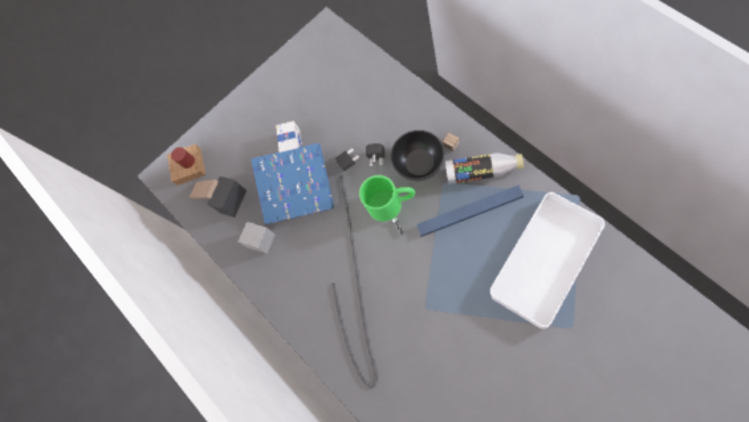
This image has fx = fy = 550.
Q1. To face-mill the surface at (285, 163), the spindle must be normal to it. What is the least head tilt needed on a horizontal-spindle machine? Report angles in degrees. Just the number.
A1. 70

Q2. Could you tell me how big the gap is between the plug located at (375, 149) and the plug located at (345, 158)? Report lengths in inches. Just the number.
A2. 0.7

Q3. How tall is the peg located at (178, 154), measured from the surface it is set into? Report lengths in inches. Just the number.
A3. 1.7

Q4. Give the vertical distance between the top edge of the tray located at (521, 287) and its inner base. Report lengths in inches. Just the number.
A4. 1.3

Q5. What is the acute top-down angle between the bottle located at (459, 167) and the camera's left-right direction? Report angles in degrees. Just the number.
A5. 5

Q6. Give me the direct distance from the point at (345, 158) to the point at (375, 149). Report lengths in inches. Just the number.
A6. 2.9

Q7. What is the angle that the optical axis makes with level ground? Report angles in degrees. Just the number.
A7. 68

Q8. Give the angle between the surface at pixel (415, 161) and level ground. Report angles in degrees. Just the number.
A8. 1

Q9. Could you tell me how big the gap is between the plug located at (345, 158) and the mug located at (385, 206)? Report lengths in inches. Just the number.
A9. 3.2

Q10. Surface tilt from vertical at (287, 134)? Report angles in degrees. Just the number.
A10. 89

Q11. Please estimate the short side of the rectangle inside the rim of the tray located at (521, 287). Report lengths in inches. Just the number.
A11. 4.9

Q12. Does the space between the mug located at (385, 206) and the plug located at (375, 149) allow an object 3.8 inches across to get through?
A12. no

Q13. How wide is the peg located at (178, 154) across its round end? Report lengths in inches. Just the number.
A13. 1.4

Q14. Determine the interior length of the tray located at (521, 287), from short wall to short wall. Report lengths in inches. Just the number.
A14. 9.6

